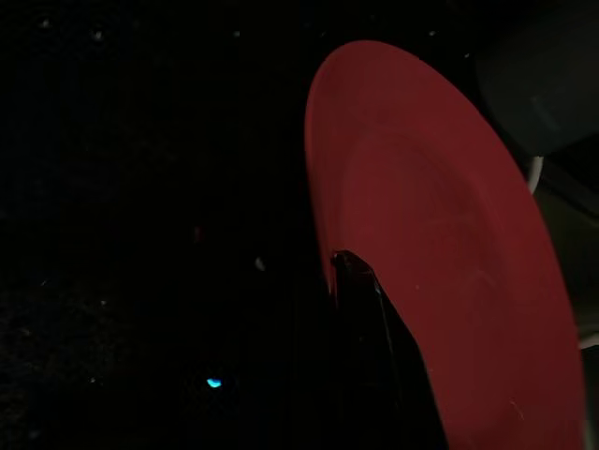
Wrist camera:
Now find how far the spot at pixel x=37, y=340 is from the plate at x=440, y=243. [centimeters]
about 15.8 centimeters

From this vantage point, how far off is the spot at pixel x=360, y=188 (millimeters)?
about 150 millimeters

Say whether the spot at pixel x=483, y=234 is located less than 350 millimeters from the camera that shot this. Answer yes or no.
yes

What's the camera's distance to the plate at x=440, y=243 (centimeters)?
about 17.8 centimeters

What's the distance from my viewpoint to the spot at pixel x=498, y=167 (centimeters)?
about 21.3 centimeters

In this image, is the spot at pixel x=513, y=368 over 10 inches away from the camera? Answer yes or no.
no

